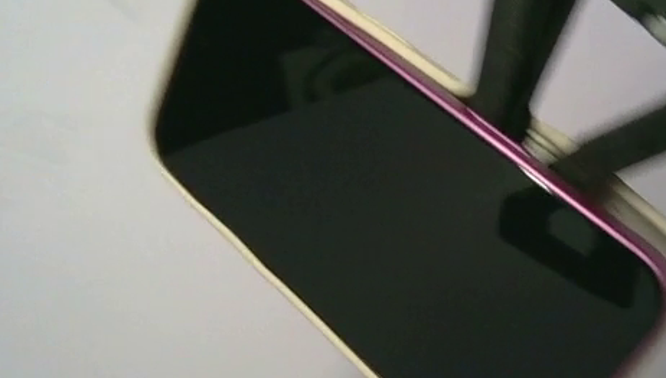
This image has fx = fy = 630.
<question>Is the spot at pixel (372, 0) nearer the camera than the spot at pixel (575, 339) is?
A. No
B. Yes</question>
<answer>A. No</answer>
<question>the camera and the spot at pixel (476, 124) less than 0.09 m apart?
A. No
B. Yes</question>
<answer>A. No</answer>
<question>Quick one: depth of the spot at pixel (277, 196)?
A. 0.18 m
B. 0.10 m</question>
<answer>A. 0.18 m</answer>
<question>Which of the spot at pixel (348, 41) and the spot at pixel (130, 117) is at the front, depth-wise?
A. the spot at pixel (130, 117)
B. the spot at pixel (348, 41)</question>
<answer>B. the spot at pixel (348, 41)</answer>
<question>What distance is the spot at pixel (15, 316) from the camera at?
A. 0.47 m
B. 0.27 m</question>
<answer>A. 0.47 m</answer>
